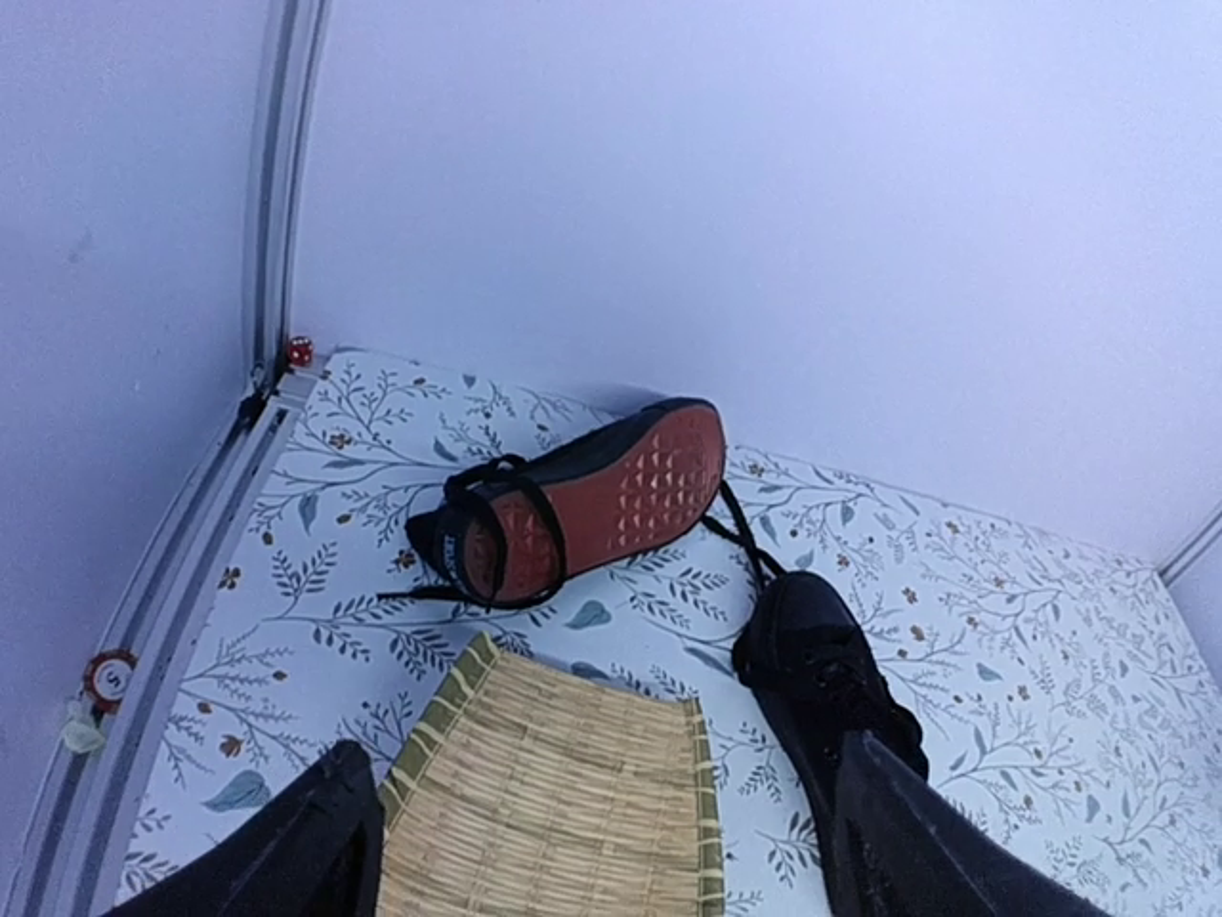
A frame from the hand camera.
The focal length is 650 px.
<question>Ignore everything else; how wide is the shoe seen at (x=520, y=526) (millimeters)?</question>
<answer>73 millimetres</answer>
<question>How distant is the shoe seen at (x=520, y=526) from the floral cloth seen at (x=1041, y=654) (millimeters)?</question>
<answer>The distance is about 507 millimetres.</answer>
